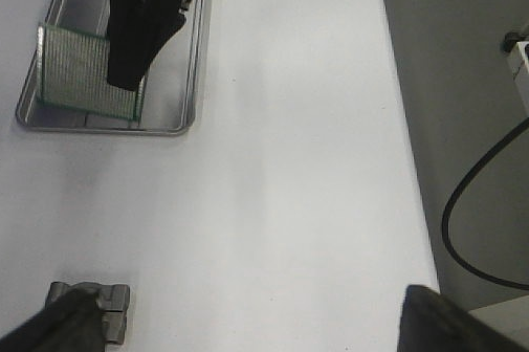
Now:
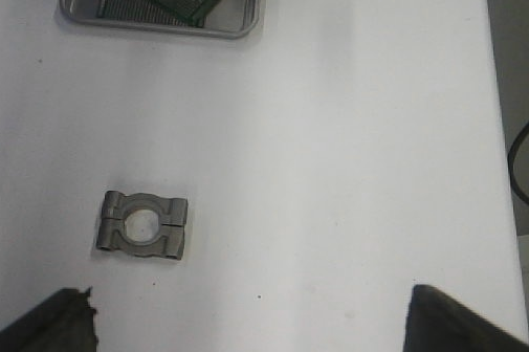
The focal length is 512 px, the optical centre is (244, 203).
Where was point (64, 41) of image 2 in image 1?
[18, 147]
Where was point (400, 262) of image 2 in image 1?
[333, 332]
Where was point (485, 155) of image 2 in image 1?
[406, 227]
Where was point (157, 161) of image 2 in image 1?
[102, 251]
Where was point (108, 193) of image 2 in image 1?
[52, 284]
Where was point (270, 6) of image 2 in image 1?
[207, 106]
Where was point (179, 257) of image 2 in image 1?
[120, 341]
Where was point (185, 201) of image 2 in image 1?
[126, 287]
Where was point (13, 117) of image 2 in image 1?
out of view
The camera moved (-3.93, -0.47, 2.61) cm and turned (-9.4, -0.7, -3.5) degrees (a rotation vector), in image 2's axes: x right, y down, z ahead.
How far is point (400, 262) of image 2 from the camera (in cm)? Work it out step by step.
Same point in image 1: (333, 332)
Lens distortion: small
Corrected for the turn = (333, 332) rotated by (9.4, 0.7, 3.5) degrees = (332, 251)
Parallax in x = 332 − 400 = -68 px
Pixels from centre = 332 − 244 = 88 px
Depth = (focal length × move right − pixels from centre × move ahead) ÷ parallax = (512 × (-3.93) − 88 × 2.61) ÷ (-68) = (-2012.16 − 229.68) ÷ (-68) = -2241.84 ÷ (-68) = 33.0 cm
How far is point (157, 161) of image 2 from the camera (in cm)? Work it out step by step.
Same point in image 1: (102, 251)
Lens distortion: small
Corrected for the turn = (102, 251) rotated by (9.4, 0.7, 3.5) degrees = (109, 158)
Parallax in x = 109 − 157 = -48 px
Pixels from centre = 109 − 244 = -135 px
Depth = (focal length × move right − pixels from centre × move ahead) ÷ parallax = (512 × (-3.93) − (-135) × 2.61) ÷ (-48) = (-2012.16 − (-352.35)) ÷ (-48) = -1659.81 ÷ (-48) = 34.6 cm
